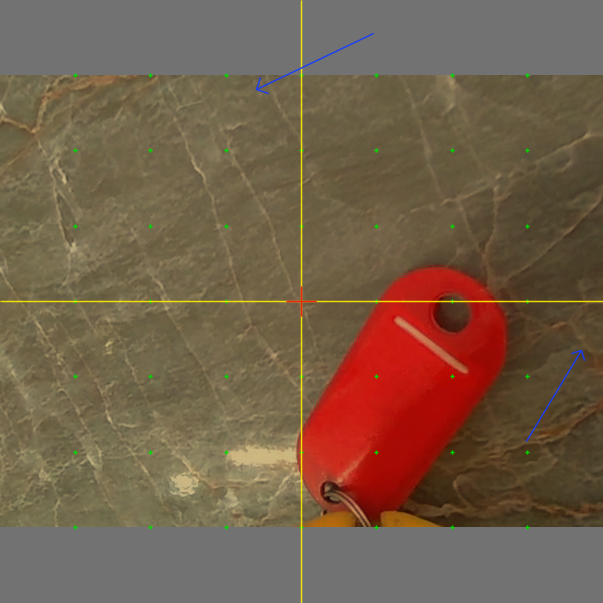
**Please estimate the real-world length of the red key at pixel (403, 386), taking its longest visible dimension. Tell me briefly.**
The actual length of the red key at pixel (403, 386) is close to 4.5 cm.

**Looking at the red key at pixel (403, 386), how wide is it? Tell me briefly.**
To grasp the red key at pixel (403, 386), the gripper must open about 2.1 cm.

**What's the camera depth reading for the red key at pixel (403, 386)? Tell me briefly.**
In this image, the depth of the red key at pixel (403, 386) is roughly 8.2 cm.

